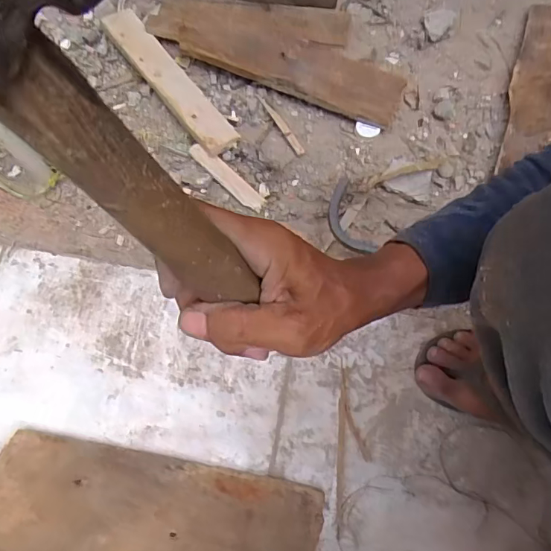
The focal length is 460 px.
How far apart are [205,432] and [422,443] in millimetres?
248

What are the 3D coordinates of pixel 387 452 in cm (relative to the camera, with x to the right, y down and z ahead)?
(12.7, 20.0, 52.6)

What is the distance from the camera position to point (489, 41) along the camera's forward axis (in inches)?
31.96

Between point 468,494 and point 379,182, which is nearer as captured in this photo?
point 468,494

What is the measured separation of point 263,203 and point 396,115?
267mm

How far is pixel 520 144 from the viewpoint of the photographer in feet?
2.224

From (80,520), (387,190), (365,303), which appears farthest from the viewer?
(387,190)

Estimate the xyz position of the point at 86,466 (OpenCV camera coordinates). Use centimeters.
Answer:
(-20.5, 20.7, 50.4)

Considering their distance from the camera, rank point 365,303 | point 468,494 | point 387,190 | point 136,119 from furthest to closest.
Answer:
point 136,119 → point 387,190 → point 468,494 → point 365,303

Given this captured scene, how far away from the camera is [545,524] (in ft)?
1.629

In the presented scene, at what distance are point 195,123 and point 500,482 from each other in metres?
0.639

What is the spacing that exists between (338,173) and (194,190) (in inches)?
8.78

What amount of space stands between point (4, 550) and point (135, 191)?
437 mm

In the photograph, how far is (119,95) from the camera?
2.611 feet

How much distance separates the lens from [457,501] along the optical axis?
507mm

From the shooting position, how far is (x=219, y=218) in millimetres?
228

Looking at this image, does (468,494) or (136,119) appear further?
(136,119)

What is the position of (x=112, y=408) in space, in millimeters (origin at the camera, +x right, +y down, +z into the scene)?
(-193, 157, 550)

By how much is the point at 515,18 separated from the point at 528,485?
0.763m

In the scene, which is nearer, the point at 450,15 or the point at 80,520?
the point at 80,520

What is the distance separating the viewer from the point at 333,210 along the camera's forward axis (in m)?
0.603

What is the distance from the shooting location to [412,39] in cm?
80.3

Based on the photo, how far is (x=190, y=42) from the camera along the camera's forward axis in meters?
0.759
